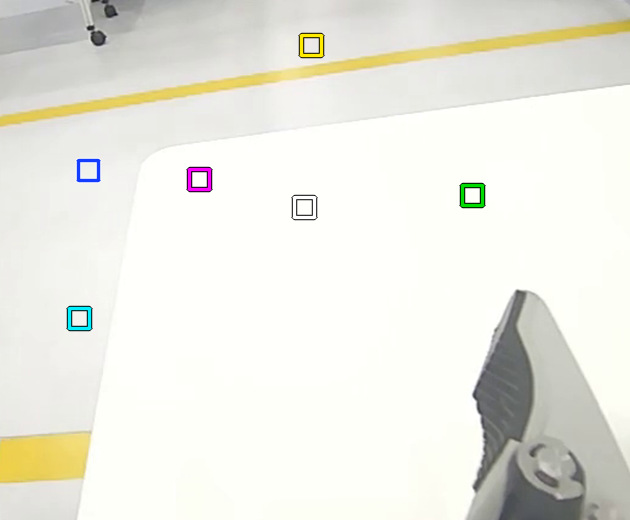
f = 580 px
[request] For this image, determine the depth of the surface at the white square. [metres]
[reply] 0.44
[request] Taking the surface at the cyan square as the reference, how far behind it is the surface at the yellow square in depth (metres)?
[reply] 0.99
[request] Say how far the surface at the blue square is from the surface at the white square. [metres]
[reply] 1.61
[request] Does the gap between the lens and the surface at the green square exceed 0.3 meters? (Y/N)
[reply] Y
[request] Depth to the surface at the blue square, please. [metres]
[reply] 1.85
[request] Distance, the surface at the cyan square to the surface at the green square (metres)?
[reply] 1.18
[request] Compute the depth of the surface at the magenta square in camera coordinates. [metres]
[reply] 0.48
